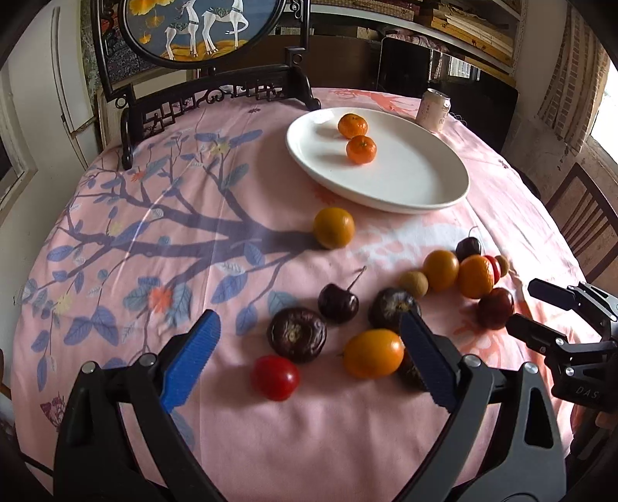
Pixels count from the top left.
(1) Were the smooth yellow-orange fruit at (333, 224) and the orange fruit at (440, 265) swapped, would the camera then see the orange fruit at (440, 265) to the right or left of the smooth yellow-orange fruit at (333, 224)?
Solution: left
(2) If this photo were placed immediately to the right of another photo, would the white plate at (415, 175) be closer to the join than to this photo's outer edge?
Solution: no
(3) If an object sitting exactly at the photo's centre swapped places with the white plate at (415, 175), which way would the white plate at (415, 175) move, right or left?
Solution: left
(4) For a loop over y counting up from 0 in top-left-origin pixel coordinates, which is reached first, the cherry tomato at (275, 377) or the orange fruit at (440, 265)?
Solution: the orange fruit
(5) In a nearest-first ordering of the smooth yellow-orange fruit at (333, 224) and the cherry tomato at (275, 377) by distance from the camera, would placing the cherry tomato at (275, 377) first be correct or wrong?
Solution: correct
